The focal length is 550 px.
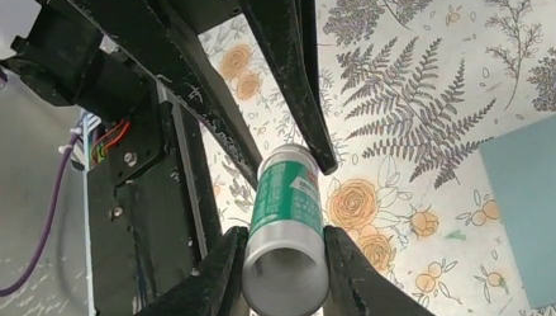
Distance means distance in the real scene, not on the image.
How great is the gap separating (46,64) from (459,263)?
0.385 meters

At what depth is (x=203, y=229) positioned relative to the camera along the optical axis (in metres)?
0.470

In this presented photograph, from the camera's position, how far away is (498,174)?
13.35 inches

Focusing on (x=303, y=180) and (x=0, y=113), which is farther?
(x=0, y=113)

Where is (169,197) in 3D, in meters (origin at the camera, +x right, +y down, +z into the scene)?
(-0.100, 0.036, 0.507)

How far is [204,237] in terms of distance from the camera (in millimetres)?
466

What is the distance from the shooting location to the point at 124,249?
511 millimetres

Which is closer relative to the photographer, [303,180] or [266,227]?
[266,227]

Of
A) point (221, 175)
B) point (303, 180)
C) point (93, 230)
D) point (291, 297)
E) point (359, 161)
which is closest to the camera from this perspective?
point (291, 297)

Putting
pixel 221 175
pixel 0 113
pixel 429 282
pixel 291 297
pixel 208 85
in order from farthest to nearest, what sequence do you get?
pixel 0 113
pixel 221 175
pixel 429 282
pixel 208 85
pixel 291 297

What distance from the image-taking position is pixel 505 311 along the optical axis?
30.4 cm

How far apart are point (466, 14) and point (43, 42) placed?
14.11 inches

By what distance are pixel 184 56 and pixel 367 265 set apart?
100mm

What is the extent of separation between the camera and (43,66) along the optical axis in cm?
49.1

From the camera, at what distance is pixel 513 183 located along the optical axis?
0.331 m

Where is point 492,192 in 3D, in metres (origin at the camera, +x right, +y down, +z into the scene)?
(0.133, 0.021, 0.337)

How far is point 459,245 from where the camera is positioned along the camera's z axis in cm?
33.5

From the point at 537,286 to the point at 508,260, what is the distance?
0.073 ft

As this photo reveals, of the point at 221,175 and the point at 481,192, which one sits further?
the point at 221,175

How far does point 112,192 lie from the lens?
559 millimetres

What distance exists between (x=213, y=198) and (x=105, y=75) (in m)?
0.183

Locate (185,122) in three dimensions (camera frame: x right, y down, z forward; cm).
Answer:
(-9.1, -3.5, 54.4)

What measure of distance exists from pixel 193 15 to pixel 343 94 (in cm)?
24.3
